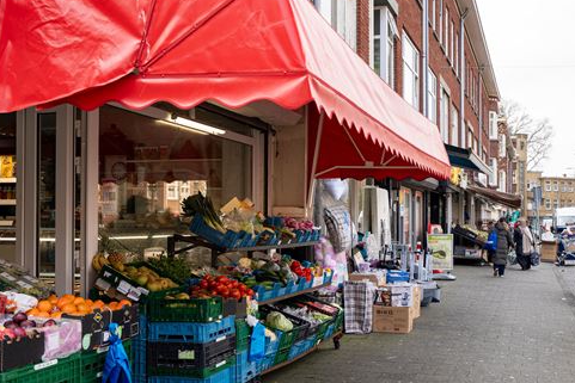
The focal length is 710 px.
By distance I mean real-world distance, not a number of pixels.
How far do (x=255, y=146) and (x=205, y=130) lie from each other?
1.32m

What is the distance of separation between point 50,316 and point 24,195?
220 centimetres

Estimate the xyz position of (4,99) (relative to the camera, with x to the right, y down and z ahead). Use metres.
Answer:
(-1.73, -0.56, 4.31)

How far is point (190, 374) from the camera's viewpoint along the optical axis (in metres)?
5.44

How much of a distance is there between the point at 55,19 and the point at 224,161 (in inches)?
198

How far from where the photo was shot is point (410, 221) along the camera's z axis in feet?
76.4

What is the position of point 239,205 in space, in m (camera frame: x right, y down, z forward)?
(-0.56, 0.17, 8.22)

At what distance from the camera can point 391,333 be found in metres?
10.7

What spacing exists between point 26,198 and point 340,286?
5603mm

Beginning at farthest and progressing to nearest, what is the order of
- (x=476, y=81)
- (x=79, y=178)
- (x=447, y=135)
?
1. (x=476, y=81)
2. (x=447, y=135)
3. (x=79, y=178)

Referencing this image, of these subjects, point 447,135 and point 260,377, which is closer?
point 260,377

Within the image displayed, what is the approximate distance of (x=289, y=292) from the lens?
328 inches

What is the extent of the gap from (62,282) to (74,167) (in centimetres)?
103

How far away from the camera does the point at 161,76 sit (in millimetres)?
4264

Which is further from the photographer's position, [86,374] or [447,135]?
[447,135]

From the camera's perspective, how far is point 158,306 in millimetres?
5523

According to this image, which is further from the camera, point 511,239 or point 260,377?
point 511,239

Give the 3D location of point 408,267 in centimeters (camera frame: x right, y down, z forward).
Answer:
(250, 159, 1461)

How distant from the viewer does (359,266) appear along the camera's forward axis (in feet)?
39.6

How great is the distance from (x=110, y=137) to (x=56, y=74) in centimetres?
266

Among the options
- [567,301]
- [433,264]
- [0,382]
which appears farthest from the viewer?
[433,264]

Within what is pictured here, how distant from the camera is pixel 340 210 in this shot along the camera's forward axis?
12.0 metres

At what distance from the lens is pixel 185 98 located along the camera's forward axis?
13.7 ft
